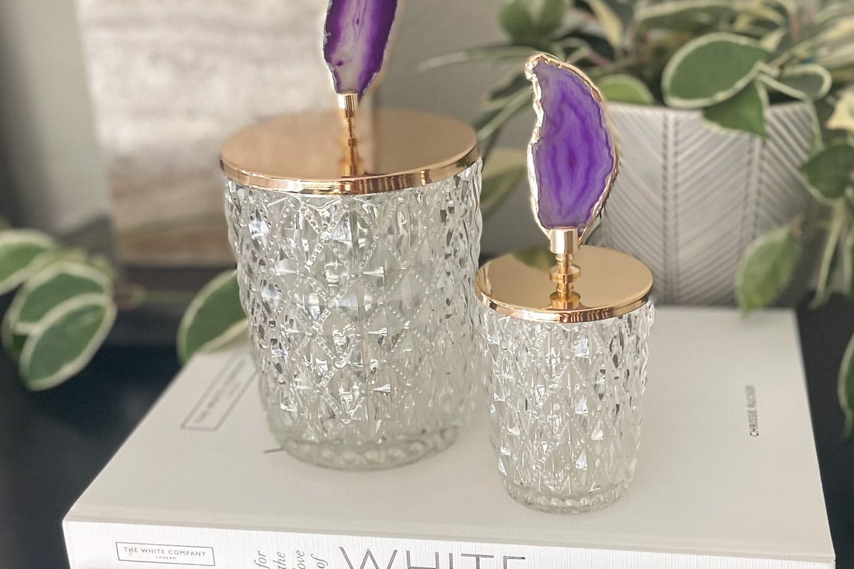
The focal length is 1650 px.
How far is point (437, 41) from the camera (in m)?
0.899
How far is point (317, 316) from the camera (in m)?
0.613
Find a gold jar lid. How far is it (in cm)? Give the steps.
Pixel: (345, 167)
Endpoints: (221, 158), (475, 147)
Size in the image = √((475 − 221)² + (158 − 147)²) = 254 px
Physical size ≈ 9.4 cm
Depth = focal length × physical size / size in the image = 1650 × 9.4 / 254 = 61.1 cm
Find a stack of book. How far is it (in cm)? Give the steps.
Pixel: (468, 543)
Endpoints: (73, 554), (823, 520)
Size in the image = √((823 − 73)² + (554 − 520)²) = 751 px
Physical size ≈ 27.2 cm
Depth = focal length × physical size / size in the image = 1650 × 27.2 / 751 = 59.8 cm
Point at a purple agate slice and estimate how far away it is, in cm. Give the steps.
Pixel: (568, 147)
Endpoints: (557, 59), (582, 234)
Size in the image = √((582 − 557)² + (234 − 59)²) = 177 px
Physical size ≈ 6.1 cm
Depth = focal length × physical size / size in the image = 1650 × 6.1 / 177 = 56.9 cm
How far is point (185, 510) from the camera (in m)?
0.606
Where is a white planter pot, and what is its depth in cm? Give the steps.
Pixel: (700, 195)
Endpoints: (620, 248), (810, 119)
Size in the image = √((810 − 620)² + (248 − 119)²) = 230 px
Physical size ≈ 10.4 cm
Depth = focal length × physical size / size in the image = 1650 × 10.4 / 230 = 74.6 cm
